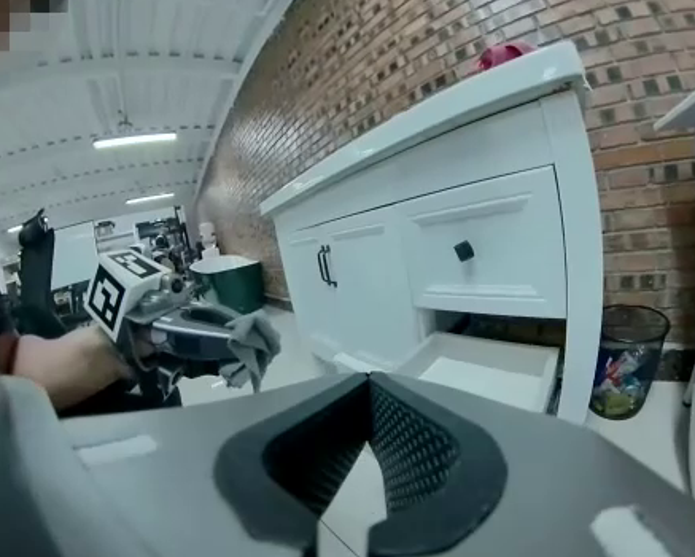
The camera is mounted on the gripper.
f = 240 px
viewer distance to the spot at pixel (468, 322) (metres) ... 0.63
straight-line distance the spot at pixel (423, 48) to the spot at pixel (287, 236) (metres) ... 0.92
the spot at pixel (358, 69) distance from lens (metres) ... 0.93
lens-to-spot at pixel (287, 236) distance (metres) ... 0.88
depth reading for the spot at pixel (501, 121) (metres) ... 0.26
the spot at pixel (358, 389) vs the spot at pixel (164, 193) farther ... spot at pixel (164, 193)
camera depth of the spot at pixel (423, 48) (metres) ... 0.66
